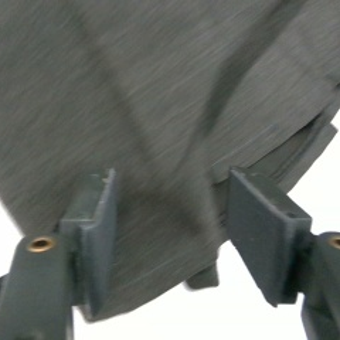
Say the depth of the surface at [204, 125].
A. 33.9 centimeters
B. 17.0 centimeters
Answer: B.
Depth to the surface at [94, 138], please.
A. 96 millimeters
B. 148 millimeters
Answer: B.
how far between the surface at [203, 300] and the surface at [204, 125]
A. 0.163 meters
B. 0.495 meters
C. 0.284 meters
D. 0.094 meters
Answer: D.
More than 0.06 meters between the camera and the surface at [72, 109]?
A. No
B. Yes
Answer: B.
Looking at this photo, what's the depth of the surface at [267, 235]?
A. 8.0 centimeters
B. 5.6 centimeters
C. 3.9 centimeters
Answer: A.
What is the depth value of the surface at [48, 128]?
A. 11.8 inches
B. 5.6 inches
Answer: B.
